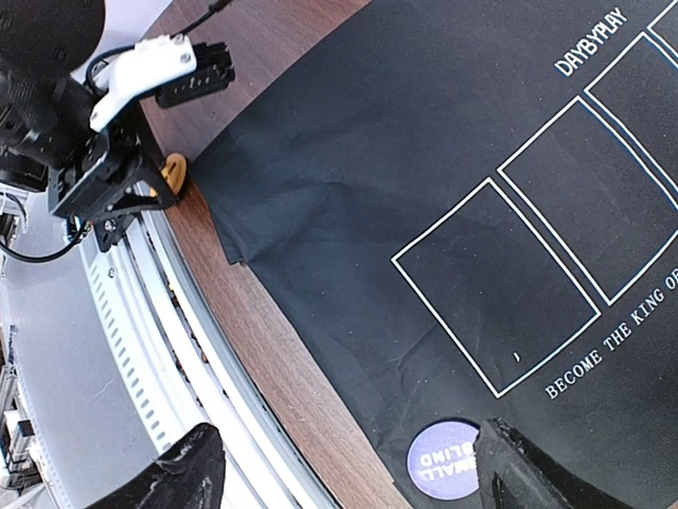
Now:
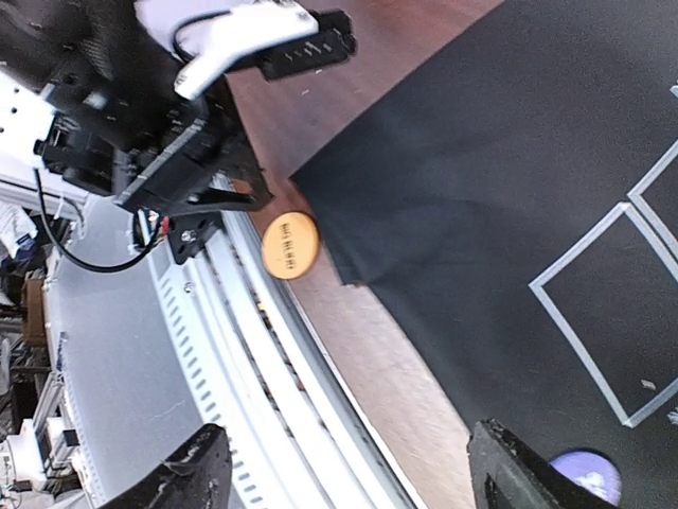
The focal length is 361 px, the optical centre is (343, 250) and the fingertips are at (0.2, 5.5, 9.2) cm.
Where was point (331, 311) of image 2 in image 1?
[224, 288]
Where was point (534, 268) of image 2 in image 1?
[397, 243]
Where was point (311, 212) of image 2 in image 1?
[205, 198]
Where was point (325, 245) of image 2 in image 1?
[215, 228]
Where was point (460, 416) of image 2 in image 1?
[333, 382]
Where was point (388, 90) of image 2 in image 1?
[273, 81]
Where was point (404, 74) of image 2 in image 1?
[289, 64]
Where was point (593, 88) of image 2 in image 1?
[452, 73]
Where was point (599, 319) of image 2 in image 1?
[461, 291]
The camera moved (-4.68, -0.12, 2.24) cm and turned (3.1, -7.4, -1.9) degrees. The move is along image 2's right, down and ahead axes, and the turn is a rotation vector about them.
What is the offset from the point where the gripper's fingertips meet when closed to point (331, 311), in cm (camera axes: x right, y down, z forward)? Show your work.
Match in image 1: (224, 288)
Lens distortion: too large to triangulate
Depth ≈ 23.5 cm
Right of the camera = (x - centre x) · depth / focal length = (331 - 343) · 23.5 / 361 = -0.8 cm
Down from the camera = (y - centre y) · depth / focal length = (311 - 250) · 23.5 / 361 = 4.0 cm
Offset = (right, down, depth) - fingertips = (-0.8, 4.0, 23.5) - (0.2, 5.5, 9.2) = (-1.0, -1.5, 14.3) cm
Between the fingers? no
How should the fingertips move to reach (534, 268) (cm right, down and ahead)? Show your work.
Match in image 1: (397, 243)
Lens distortion: too large to triangulate
Depth ≈ 17.2 cm
Right of the camera ≈ 10.1 cm
Down from the camera ≈ 0.9 cm
Offset = (right, down, depth) - fingertips = (10.1, 0.9, 17.2) - (0.2, 5.5, 9.2) = (9.9, -4.6, 8.0) cm
Between the fingers? no
